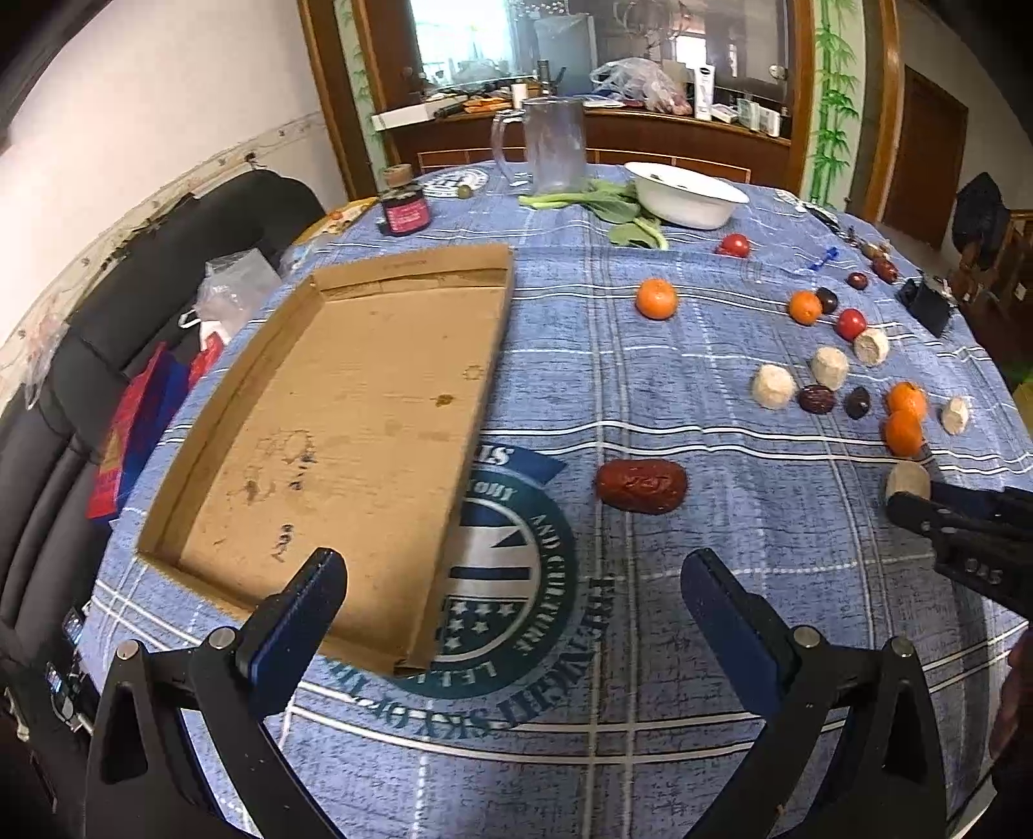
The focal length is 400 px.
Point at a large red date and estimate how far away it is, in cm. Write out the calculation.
Pixel: (641, 486)
Opposite edges: (641, 459), (641, 513)
Apparent span = 513 - 459 = 54 px
True span ≈ 2.5 cm
Depth = focal length × true span / apparent span = 400 × 2.5 / 54 = 18.5 cm
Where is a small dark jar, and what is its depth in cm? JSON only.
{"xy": [405, 210], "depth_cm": 41.1}
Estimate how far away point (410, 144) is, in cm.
98.7
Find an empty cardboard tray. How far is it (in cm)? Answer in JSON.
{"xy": [336, 426], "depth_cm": 23.9}
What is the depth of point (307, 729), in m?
0.128
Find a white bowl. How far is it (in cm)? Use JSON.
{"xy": [685, 193], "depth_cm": 33.2}
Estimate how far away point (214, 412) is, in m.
0.232
